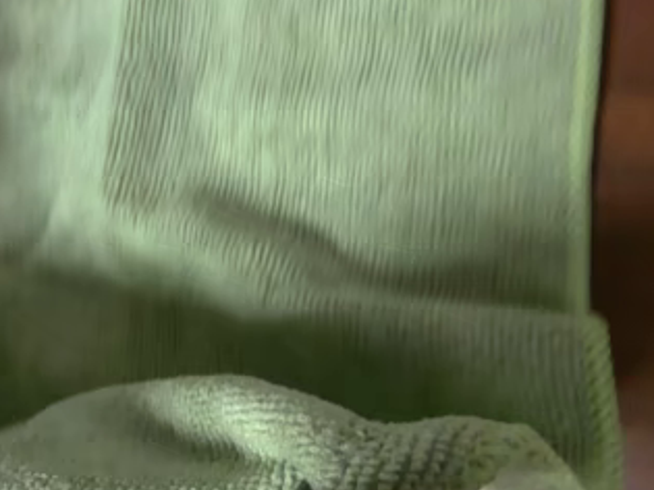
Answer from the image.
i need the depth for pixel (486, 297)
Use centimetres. Pixel (486, 297) sits about 15.5 cm away.
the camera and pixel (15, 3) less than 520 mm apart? Yes.
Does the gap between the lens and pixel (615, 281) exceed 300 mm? No.
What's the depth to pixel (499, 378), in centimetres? It's roughly 14.8 cm from the lens.
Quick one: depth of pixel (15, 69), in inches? Close to 9.1 in.
